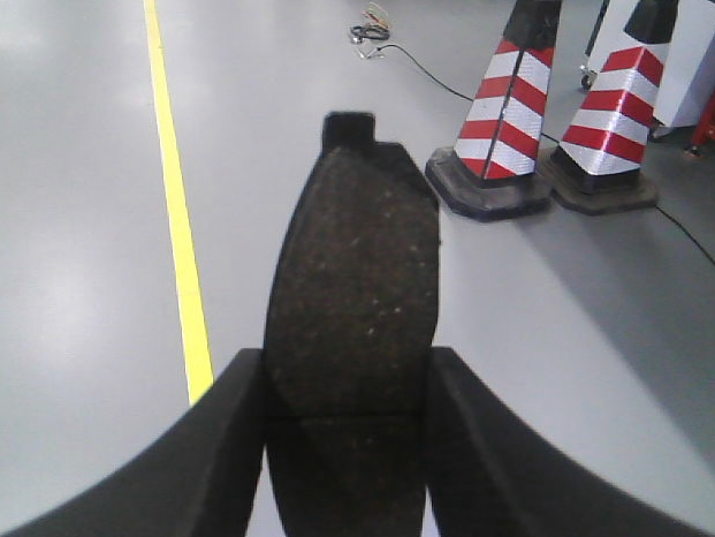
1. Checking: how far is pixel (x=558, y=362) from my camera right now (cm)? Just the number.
141.5
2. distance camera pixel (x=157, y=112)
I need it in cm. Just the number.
211.3
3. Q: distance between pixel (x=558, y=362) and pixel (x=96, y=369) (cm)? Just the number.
108.6
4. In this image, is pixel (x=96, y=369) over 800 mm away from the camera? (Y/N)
Y
